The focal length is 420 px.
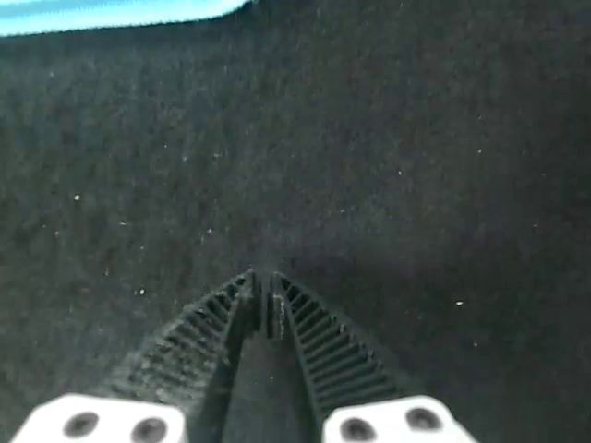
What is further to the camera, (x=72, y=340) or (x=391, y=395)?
(x=72, y=340)

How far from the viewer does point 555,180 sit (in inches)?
5.48

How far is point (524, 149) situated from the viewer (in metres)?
0.140

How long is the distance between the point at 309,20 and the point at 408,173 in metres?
0.063

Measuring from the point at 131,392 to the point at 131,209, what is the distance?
74mm

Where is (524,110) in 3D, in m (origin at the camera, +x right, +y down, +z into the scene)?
(0.075, -0.038, 0.141)

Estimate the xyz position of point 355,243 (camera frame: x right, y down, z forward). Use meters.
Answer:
(0.018, 0.007, 0.139)

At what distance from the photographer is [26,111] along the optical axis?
14.5cm

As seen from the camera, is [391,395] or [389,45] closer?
[391,395]

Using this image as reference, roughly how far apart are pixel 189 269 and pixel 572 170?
0.432 ft

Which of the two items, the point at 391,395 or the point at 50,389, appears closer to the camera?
the point at 391,395

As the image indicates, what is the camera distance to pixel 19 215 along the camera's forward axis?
0.464 ft

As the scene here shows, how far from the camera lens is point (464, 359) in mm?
135

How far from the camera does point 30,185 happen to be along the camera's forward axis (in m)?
0.142

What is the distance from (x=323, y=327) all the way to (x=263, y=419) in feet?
0.147

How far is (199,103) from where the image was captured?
0.144 metres

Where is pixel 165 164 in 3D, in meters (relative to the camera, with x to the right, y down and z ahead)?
(-0.047, -0.019, 0.142)

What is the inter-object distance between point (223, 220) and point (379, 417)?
0.277 ft

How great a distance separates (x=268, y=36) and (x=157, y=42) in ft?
0.127

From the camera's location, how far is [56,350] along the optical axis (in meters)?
0.138

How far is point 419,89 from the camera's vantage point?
14.3 centimetres
